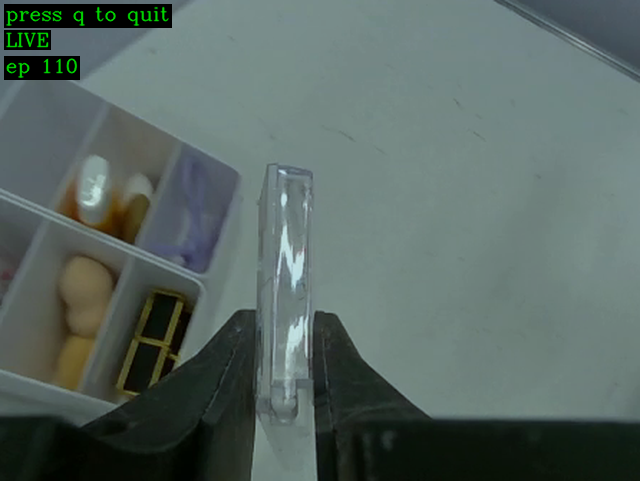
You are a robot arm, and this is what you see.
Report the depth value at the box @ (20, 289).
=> About 32.2 cm
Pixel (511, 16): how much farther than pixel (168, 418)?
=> About 57.5 cm
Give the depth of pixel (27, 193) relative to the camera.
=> About 39.5 cm
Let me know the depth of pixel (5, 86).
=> About 47.0 cm
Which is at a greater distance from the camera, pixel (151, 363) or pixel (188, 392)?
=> Pixel (151, 363)
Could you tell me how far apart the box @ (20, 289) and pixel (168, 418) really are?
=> About 28.8 cm
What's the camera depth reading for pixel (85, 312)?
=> About 36.6 cm
